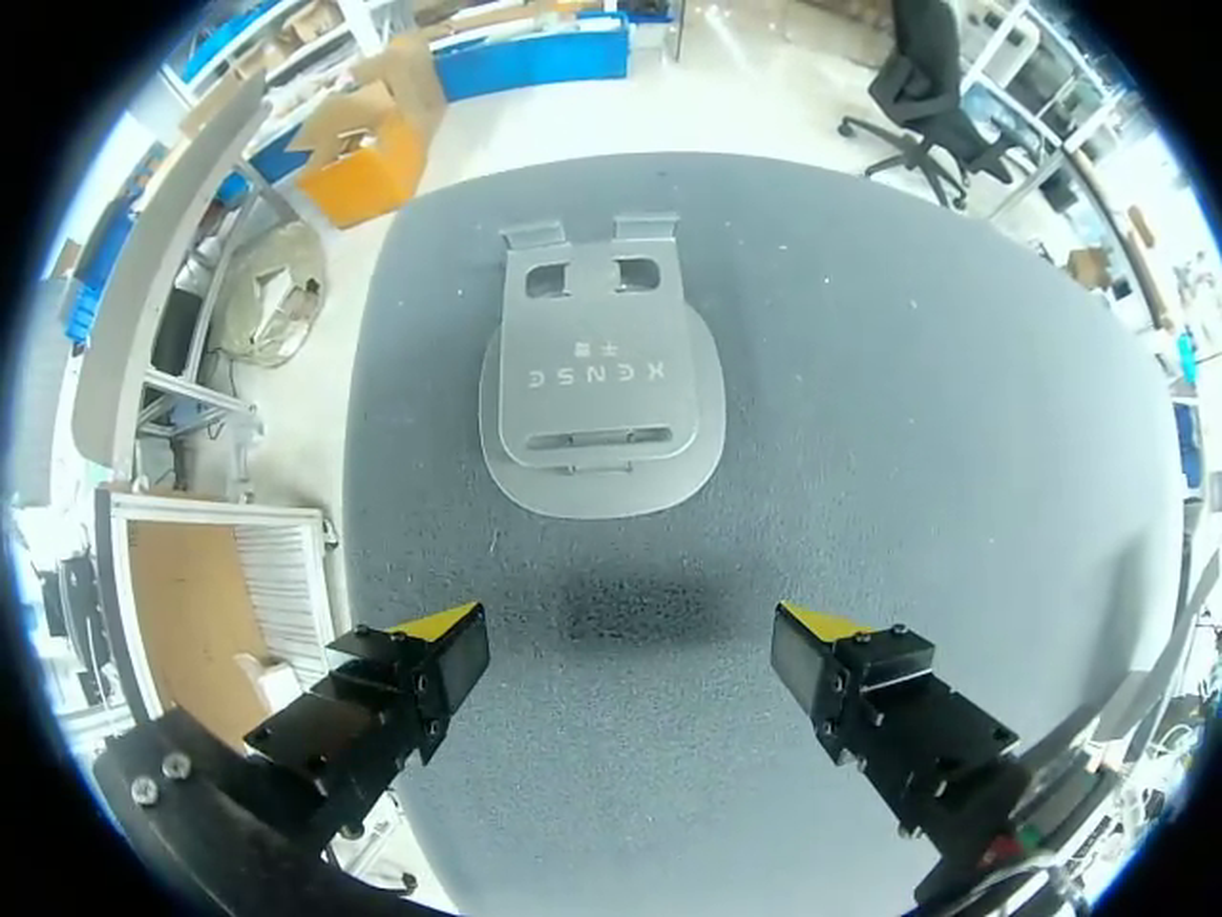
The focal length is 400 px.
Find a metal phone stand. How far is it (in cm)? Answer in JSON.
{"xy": [602, 453], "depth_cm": 11.5}
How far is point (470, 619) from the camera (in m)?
0.098
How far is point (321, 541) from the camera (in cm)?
80.0
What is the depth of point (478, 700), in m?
0.126
